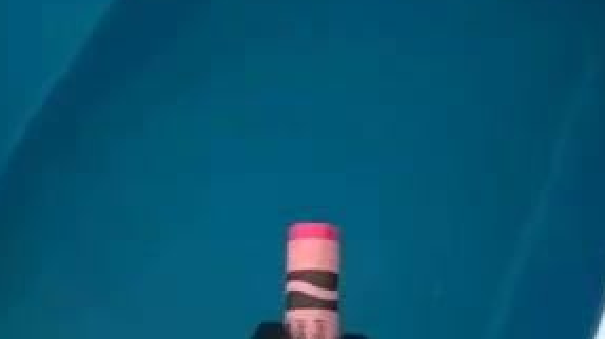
how far the spot at (87,116) from the pink crayon at (310,300)
(in mm) Answer in JSON.

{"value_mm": 162}

Which is nearer to the camera, would you say: the pink crayon at (310,300) or the spot at (167,297)? Answer in JSON.

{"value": "pink crayon at (310,300)"}

Measure the spot at (167,297) to the spot at (283,104), straight line. (in mm) Answer in JSON.

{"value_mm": 77}

How far off is the spot at (313,167) from whoever took this picture? (in mm) Answer in JSON.

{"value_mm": 223}

what depth is the spot at (283,104) at
(in mm) Answer in JSON.

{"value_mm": 235}

What's the z-distance of the spot at (116,41) from the camera? (in mm) Answer in JSON.

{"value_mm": 253}

How far does the camera sit from the spot at (420,203)? (in mm) Answer in JSON.

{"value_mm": 214}

Compute the depth of the spot at (481,38) in camera coordinates. (in mm) Answer in JSON.

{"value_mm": 243}

